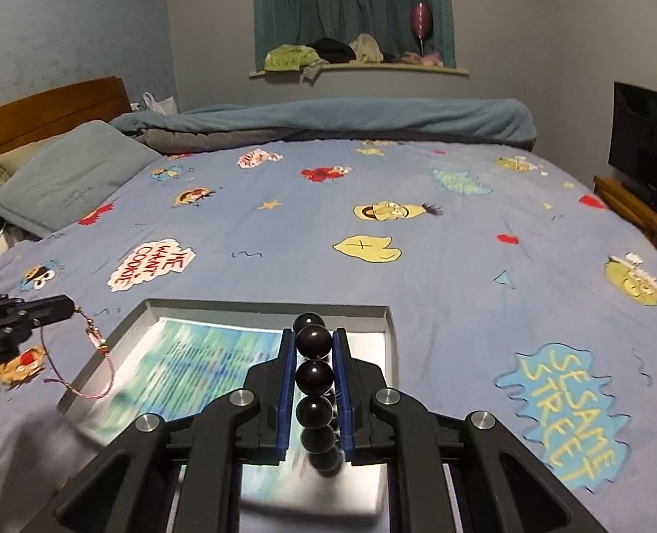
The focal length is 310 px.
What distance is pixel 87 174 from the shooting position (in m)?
0.782

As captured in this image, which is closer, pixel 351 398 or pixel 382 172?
pixel 351 398

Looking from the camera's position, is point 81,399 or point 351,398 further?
point 81,399

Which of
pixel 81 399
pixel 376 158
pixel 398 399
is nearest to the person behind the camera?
pixel 398 399

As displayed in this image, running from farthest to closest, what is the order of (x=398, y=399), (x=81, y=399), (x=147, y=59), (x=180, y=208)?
(x=147, y=59), (x=180, y=208), (x=81, y=399), (x=398, y=399)

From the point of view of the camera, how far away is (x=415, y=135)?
1020 millimetres

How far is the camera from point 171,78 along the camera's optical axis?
1.883 meters

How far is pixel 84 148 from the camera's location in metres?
0.835

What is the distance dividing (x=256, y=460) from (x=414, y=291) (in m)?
0.320

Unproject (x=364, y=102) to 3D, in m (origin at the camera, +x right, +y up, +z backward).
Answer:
(0.147, 0.635, -1.062)

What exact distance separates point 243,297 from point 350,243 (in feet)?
0.590

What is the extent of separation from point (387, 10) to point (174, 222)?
273.1 centimetres

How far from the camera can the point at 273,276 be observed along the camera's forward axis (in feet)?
1.339

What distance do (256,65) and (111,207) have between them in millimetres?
1794

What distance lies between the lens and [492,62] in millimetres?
1656

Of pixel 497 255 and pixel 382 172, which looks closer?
pixel 497 255

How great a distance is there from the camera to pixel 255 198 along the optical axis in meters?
0.658

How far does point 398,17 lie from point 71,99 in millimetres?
2601

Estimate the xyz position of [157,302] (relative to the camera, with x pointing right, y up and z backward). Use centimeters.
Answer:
(-21.1, -4.5, -33.4)

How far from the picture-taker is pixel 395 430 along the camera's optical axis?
0.206 feet

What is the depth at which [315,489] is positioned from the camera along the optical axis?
0.174m

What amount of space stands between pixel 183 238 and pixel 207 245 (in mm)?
76

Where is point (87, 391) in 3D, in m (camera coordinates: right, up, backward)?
(-0.247, -0.131, -0.224)
